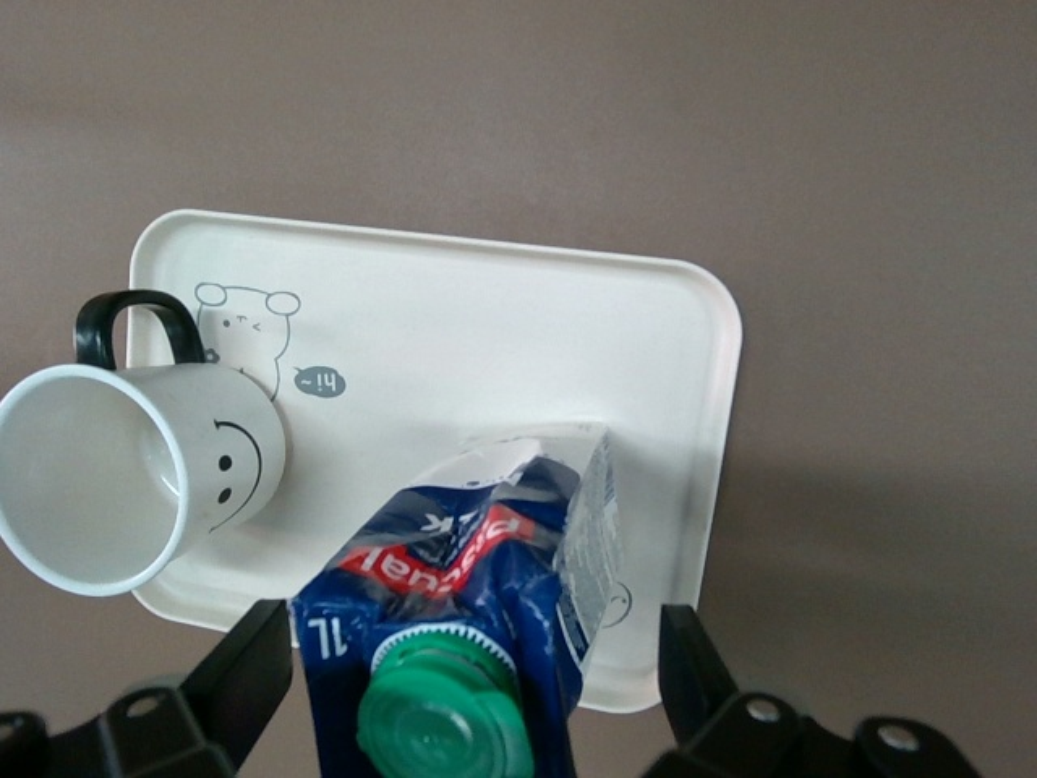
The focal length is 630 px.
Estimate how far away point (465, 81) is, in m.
0.29
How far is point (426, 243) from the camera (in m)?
0.30
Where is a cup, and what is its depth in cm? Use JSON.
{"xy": [135, 462], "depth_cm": 31.5}
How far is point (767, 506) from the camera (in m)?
0.29
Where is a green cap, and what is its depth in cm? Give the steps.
Position in the image: (441, 713)
Edge pixels: (360, 705), (517, 705)
Size in pixels = 517 - 360 = 157 px
True size ≈ 2.9 cm
Depth = focal length · true size / size in pixels = 630 · 2.9 / 157 = 11.6 cm
